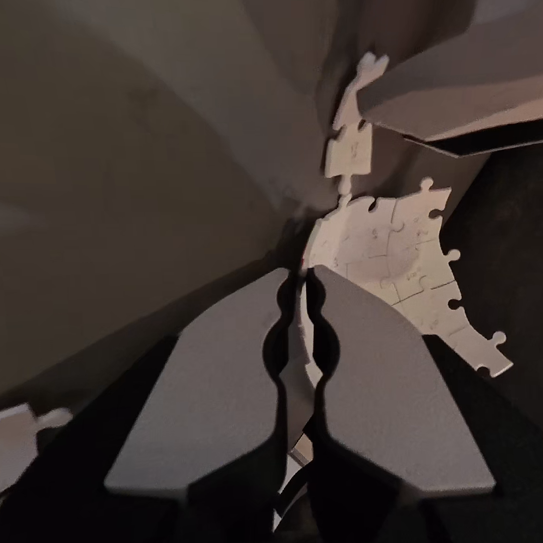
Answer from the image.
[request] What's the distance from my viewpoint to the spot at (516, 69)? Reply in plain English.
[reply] Looking through the camera, the spot at (516, 69) is about 7.2 centimetres away.
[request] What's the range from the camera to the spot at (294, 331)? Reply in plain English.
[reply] The distance between the camera and the spot at (294, 331) comes out to 18.9 centimetres.
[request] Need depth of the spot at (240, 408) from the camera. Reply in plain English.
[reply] The distance between the camera and the spot at (240, 408) comes out to 7.5 centimetres.
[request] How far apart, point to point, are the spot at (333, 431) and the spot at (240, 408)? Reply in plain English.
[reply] The Euclidean distance from the spot at (333, 431) to the spot at (240, 408) measures 1.8 centimetres.
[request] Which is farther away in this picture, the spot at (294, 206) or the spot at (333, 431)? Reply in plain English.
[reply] Depth comparison of the spot at (294, 206) and the spot at (333, 431): the farther is the spot at (294, 206).
